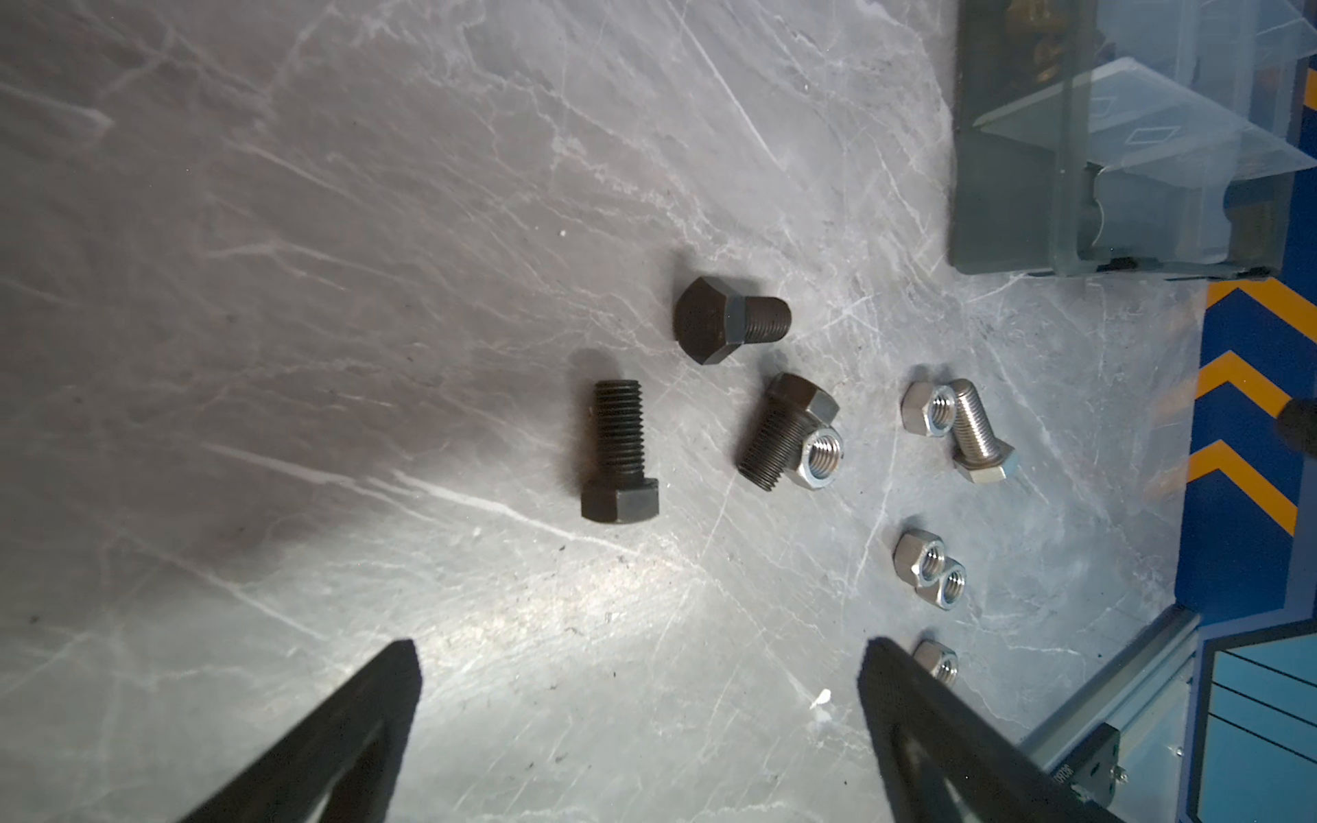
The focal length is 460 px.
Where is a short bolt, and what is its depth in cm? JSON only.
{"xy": [720, 318], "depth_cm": 14.3}
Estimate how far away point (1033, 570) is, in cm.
30.6
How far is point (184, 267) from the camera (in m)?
0.103
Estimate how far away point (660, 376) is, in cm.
16.2
